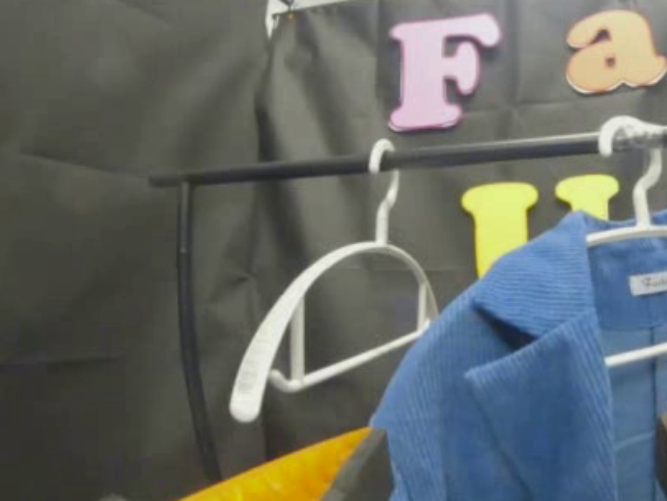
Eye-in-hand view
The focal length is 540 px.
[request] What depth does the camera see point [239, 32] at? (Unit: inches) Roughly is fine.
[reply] around 52 inches
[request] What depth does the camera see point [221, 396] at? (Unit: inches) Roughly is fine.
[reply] around 46 inches
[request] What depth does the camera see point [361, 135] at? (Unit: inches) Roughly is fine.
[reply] around 49 inches
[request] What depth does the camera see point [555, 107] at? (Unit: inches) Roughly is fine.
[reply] around 42 inches
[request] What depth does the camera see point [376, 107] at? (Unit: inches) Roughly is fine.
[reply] around 49 inches
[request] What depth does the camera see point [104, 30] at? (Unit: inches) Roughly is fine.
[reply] around 39 inches
